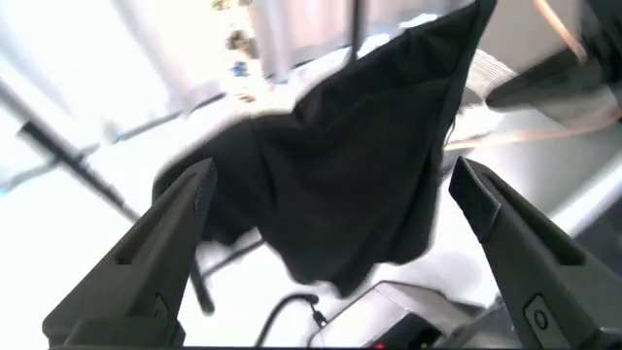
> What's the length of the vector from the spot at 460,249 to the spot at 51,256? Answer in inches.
About 61.1 in.
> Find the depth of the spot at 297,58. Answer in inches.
About 66.2 in.
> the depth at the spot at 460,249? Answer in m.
1.133 m or so.
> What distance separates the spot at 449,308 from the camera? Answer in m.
Its depth is about 0.808 m.
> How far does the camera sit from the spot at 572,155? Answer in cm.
About 131.8 cm.
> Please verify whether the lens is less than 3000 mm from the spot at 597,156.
Yes.
